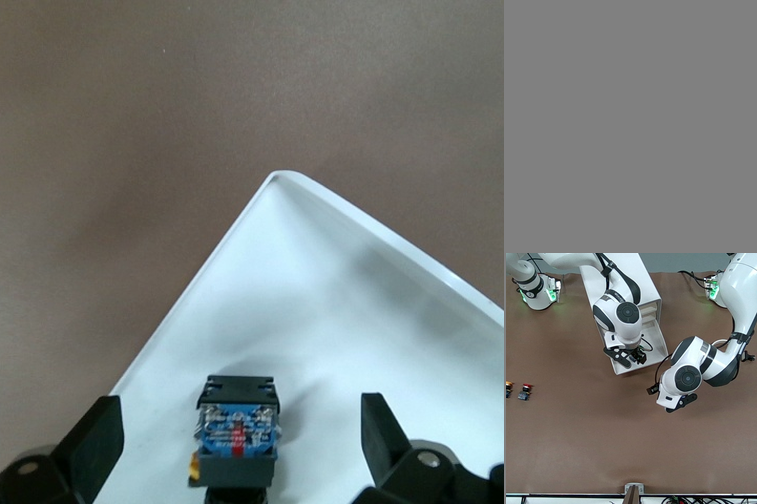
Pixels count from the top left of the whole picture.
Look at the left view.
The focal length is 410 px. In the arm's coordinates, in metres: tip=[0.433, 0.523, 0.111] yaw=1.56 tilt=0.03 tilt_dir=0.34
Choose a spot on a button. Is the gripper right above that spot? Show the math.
Button: at (238, 430)
Where the gripper would land: (244, 363)
Gap right in the picture ≈ -0.002 m
Gap up in the picture ≈ -0.014 m
Picture right, in the arm's axes = (cos(yaw), sin(yaw)) = (cos(1.56), sin(1.56)) = (0.011, 1.000)
Picture up, in the arm's axes = (-sin(yaw), cos(yaw)) = (-1.000, 0.011)
Move = gap right * picture right + gap up * picture up = -0.002 * (0.011, 1.000) + (-0.014) * (-1.000, 0.011) = (0.014, -0.002) m
Target = tip + move = (0.433, 0.523) + (0.014, -0.002) = (0.447, 0.521) m
Distance to move = sqrt(0.014^2 + (-0.002)^2) = 0.014 m
Lined up (within 0.02 m)? 0.014 < 0.02, so yes
